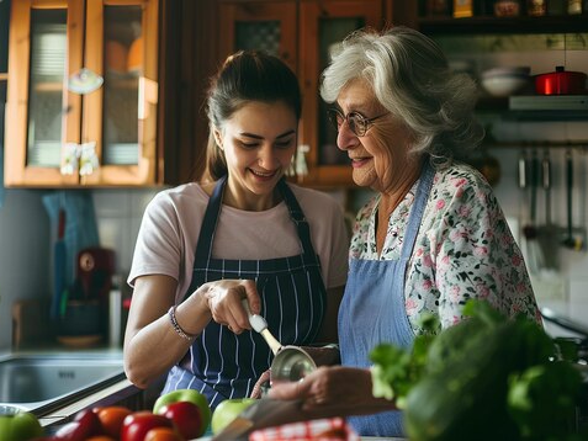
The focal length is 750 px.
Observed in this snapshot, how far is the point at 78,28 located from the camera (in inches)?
110

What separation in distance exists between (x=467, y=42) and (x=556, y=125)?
1.71 ft

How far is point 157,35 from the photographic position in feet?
9.08

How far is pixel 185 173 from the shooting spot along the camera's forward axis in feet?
9.47

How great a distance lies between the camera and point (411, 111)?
4.76 feet

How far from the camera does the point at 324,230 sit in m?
1.82

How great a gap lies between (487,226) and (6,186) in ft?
6.71

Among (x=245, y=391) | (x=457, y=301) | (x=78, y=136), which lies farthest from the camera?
(x=78, y=136)

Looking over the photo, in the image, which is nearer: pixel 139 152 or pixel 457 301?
pixel 457 301

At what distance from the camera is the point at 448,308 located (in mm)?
1208

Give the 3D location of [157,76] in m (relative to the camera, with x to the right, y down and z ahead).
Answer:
(-0.50, -0.53, 2.76)

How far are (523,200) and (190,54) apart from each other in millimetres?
1512

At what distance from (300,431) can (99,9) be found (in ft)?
7.72

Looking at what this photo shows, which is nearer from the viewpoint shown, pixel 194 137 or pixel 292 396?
pixel 292 396

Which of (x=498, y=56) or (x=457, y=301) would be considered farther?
(x=498, y=56)

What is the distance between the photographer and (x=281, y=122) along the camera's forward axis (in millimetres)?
1659

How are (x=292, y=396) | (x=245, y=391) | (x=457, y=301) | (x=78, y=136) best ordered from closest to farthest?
1. (x=292, y=396)
2. (x=457, y=301)
3. (x=245, y=391)
4. (x=78, y=136)

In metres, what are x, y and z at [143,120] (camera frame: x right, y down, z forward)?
(-0.55, -0.37, 2.76)

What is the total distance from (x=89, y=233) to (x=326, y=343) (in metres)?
1.61

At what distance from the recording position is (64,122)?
9.05ft

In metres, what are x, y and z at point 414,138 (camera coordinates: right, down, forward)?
(0.24, -0.16, 1.49)

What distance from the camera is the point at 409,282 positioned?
4.43 ft

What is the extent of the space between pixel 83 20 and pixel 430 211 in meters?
1.90
